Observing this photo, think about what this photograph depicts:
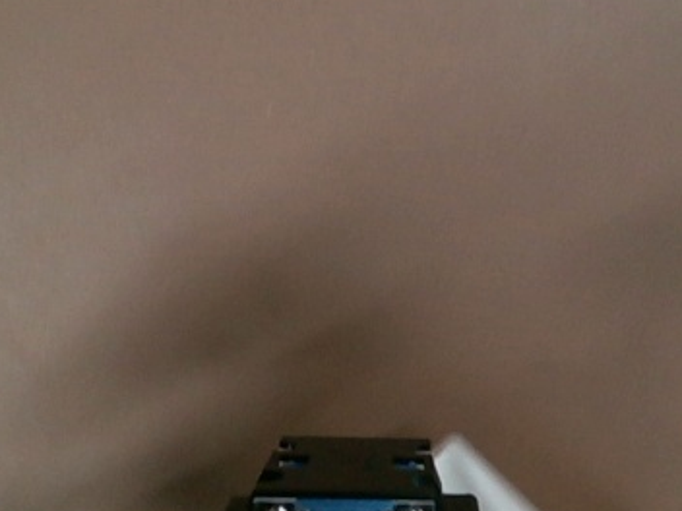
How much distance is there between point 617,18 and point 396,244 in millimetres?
137

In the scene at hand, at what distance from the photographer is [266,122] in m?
0.336

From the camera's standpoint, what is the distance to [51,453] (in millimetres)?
371

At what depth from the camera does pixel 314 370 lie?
0.352 metres

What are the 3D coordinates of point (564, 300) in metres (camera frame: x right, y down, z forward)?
(0.102, 0.021, 0.336)

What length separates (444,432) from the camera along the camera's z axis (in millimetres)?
351

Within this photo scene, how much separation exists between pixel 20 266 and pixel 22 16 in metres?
0.112

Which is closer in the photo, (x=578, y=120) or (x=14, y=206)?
(x=578, y=120)

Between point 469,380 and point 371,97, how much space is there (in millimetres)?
137

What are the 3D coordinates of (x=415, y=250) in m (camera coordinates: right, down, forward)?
(0.034, -0.002, 0.339)

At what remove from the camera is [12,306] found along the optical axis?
1.183 feet

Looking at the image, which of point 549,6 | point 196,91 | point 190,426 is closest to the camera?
point 549,6

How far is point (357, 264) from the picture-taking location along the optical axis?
0.342 m

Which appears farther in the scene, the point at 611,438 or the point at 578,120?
the point at 611,438

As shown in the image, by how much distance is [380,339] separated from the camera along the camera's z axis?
34.7 cm

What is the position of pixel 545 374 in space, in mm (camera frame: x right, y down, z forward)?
(95, 55, 343)

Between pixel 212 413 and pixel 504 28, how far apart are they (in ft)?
0.724

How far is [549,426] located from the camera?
34.7 cm

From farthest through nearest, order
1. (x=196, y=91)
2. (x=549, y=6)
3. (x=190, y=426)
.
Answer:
1. (x=190, y=426)
2. (x=196, y=91)
3. (x=549, y=6)

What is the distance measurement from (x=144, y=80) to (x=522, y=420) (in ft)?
0.759

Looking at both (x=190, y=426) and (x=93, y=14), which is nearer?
(x=93, y=14)

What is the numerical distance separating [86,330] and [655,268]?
264 millimetres

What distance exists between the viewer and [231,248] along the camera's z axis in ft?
1.137
